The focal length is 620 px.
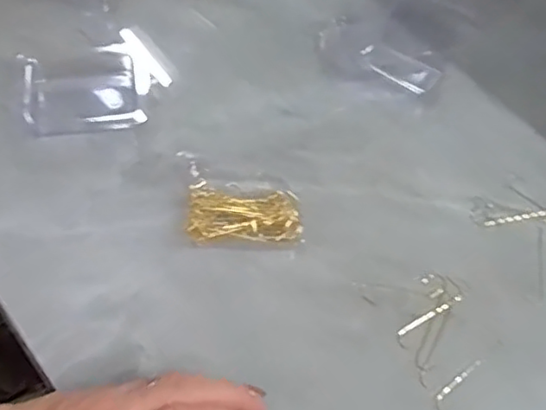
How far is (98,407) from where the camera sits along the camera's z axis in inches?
12.05

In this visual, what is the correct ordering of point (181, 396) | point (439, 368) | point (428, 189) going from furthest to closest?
point (428, 189), point (439, 368), point (181, 396)

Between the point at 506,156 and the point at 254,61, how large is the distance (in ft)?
0.65

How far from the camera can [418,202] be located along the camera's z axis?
44.4cm

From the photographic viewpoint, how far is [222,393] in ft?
1.05

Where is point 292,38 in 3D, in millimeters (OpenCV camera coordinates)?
(14, -136, 506)

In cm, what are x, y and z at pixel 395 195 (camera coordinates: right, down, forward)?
(8.2, -0.8, 44.5)

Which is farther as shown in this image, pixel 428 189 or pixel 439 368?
pixel 428 189

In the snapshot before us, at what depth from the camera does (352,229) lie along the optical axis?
0.43 meters

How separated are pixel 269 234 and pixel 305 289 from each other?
4.1cm

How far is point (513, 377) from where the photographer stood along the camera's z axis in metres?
0.39

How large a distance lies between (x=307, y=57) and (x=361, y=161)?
0.335 feet

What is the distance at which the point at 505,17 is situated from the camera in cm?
53.6

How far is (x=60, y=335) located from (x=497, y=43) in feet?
1.31

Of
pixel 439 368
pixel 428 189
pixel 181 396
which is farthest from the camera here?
pixel 428 189

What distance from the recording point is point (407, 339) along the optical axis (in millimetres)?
397

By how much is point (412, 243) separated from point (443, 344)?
0.07 m

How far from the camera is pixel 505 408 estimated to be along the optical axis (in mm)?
381

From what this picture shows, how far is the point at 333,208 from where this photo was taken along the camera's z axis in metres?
0.43

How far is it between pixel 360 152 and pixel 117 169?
0.17m

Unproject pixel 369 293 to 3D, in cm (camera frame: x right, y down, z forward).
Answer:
(5.8, 5.5, 40.8)

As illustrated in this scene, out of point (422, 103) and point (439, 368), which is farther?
point (422, 103)
